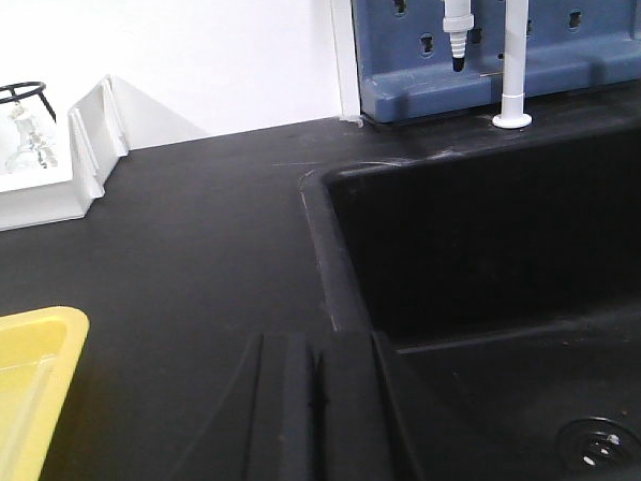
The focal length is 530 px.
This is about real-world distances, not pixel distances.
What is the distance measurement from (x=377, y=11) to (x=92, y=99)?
37.4 centimetres

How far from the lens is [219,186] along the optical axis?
57.0 centimetres

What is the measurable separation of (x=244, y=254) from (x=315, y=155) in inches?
7.64

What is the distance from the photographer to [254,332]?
356 millimetres

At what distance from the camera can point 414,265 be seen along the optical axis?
2.205 ft

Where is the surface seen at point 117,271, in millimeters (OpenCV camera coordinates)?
(-172, 26, 450)

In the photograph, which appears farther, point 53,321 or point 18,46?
point 18,46

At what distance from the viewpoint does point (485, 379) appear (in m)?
0.640

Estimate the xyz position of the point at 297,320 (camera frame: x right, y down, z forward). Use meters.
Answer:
(-0.016, 0.054, 0.359)

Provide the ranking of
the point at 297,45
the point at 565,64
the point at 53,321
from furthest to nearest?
the point at 297,45 → the point at 565,64 → the point at 53,321

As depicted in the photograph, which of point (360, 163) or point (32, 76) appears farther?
point (32, 76)

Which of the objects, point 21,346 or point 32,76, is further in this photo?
point 32,76

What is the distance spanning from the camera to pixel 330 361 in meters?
0.104

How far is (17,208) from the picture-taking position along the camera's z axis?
558 mm

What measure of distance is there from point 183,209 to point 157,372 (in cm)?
22.9

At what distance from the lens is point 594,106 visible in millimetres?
634

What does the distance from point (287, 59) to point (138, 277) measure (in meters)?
0.420

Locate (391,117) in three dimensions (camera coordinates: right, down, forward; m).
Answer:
(0.089, -0.154, 0.662)

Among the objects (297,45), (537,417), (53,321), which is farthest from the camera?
(297,45)

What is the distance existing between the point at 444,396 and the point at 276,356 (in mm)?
561

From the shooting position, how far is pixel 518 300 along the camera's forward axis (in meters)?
0.711

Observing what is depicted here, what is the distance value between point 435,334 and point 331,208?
29.1 centimetres

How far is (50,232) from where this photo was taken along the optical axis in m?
0.532
